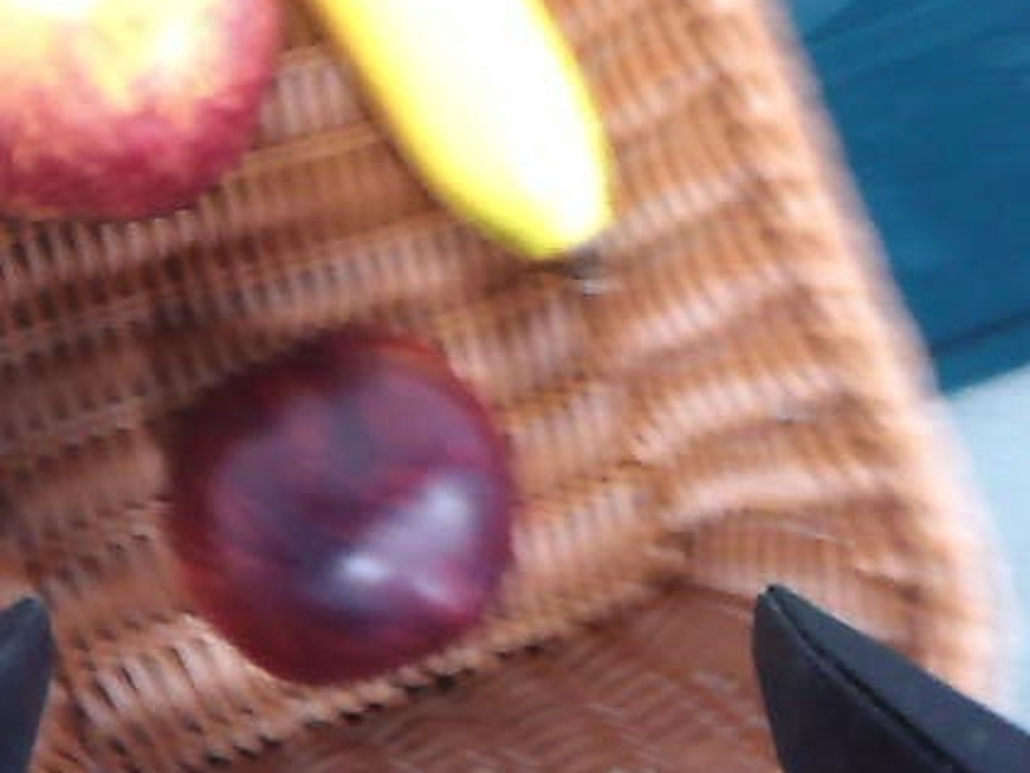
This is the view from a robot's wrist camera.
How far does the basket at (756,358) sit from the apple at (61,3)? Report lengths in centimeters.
13.8
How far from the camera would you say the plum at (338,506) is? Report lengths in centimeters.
17.0
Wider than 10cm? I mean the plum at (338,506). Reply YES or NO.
NO
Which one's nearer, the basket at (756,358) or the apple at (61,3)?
apple
